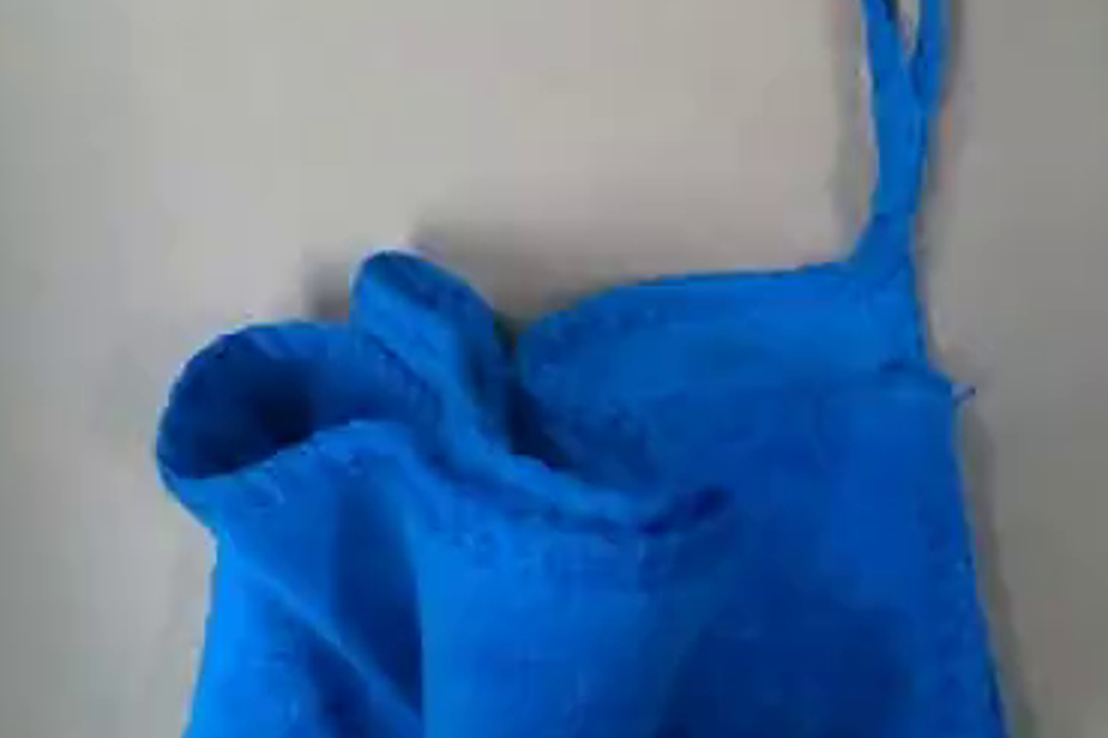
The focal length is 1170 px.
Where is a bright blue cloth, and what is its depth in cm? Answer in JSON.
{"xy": [612, 579], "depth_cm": 13.1}
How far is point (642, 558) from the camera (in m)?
0.131
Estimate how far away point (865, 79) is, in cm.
14.2
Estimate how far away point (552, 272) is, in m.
0.150
